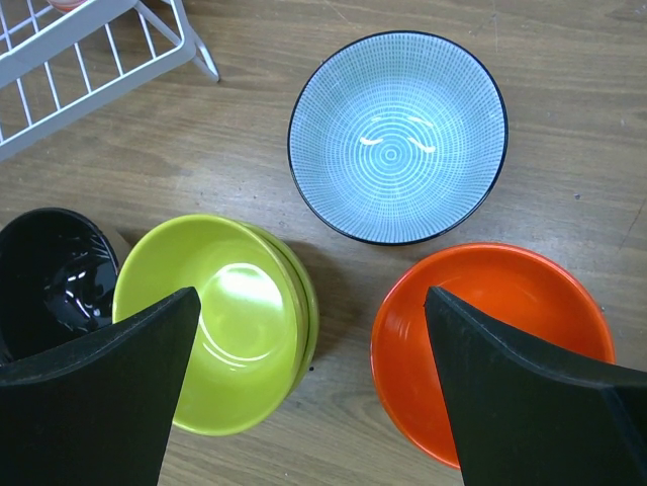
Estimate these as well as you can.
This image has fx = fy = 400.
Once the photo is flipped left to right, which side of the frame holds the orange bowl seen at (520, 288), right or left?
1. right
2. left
2
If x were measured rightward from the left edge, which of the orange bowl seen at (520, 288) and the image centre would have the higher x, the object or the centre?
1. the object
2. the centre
1
